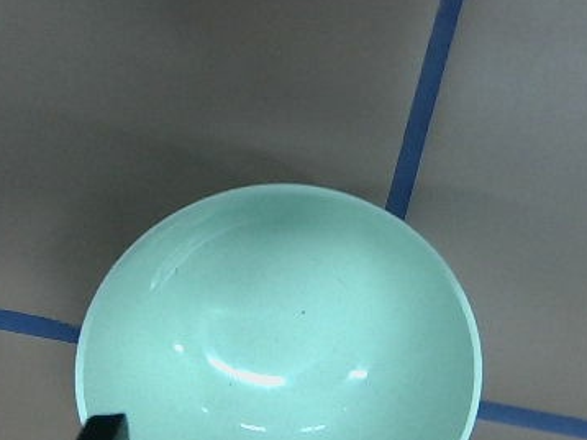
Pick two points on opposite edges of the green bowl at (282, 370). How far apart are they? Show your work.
Real size ≈ 15.4 cm
Edges: (76, 363), (481, 363)
Size in the image = 481 - 76 = 405 px
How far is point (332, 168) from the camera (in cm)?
34.3
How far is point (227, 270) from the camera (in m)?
0.331
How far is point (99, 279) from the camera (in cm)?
34.7
